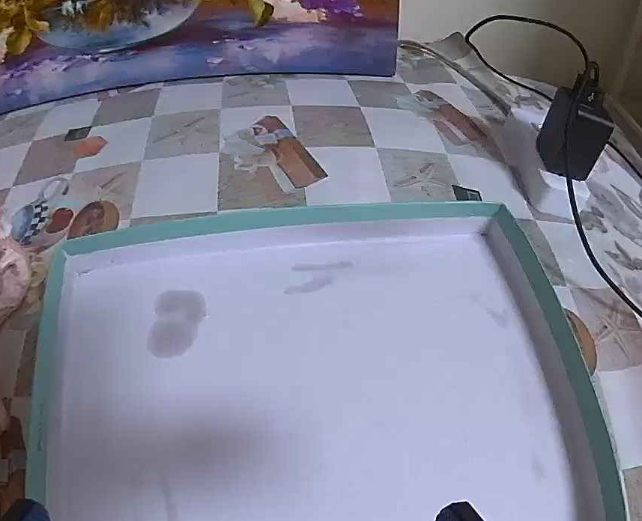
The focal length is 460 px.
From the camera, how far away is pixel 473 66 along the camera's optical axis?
0.50m

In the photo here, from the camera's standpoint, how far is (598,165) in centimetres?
42.8

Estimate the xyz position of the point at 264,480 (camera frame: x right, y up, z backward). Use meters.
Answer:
(-0.026, -0.105, -0.202)

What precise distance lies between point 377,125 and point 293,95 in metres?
0.09

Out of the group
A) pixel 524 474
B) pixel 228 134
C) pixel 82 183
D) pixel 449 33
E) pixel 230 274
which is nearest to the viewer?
pixel 524 474

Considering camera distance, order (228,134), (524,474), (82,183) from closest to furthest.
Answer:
(524,474) < (82,183) < (228,134)

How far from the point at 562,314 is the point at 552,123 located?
0.17m

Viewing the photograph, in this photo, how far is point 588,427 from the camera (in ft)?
0.72

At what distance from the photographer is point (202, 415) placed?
22.0cm

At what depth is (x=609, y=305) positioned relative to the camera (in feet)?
0.99

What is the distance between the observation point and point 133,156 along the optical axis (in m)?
0.36

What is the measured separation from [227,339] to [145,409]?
6.0cm

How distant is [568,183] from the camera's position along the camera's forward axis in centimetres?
27.5

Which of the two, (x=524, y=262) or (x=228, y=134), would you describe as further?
(x=228, y=134)

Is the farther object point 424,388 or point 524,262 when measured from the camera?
point 524,262

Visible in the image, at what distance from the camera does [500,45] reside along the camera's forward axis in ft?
1.75

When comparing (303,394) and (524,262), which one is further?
(524,262)

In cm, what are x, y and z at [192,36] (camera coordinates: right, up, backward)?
(-11.7, 23.7, -42.1)

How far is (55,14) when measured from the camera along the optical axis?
0.37 m

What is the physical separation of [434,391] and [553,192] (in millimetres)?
211

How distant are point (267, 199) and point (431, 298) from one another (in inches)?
5.19

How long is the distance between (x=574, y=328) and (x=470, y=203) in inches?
4.37

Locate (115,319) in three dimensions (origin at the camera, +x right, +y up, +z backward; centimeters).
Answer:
(-12.1, -3.2, -25.2)
